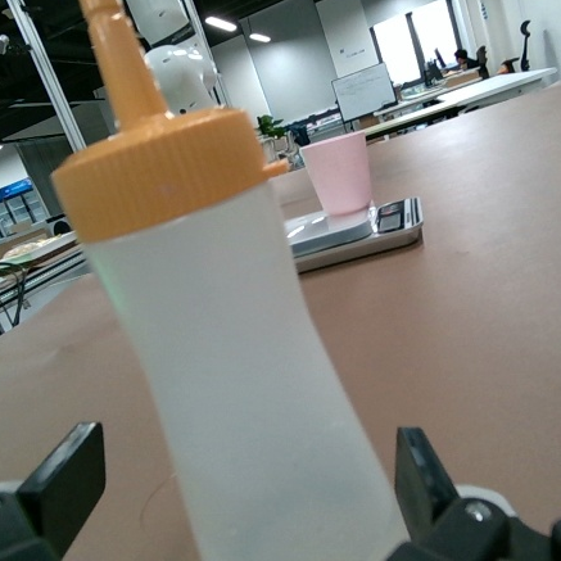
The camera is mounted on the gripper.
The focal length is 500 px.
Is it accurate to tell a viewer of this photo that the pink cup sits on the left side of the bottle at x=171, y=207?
No.
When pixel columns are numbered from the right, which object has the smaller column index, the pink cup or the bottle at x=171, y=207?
The pink cup.
